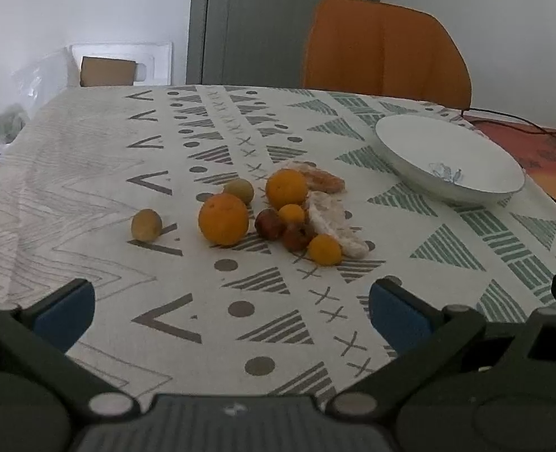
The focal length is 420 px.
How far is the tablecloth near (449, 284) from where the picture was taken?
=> Around 0.336 meters
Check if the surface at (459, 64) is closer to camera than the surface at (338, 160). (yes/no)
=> No
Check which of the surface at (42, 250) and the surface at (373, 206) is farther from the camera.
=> The surface at (373, 206)
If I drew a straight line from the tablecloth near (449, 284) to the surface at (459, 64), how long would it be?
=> Around 0.832 meters
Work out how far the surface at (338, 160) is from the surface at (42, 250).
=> Around 0.334 meters
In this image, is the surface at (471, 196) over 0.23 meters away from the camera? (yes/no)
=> Yes
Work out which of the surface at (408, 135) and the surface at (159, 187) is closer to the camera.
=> The surface at (159, 187)
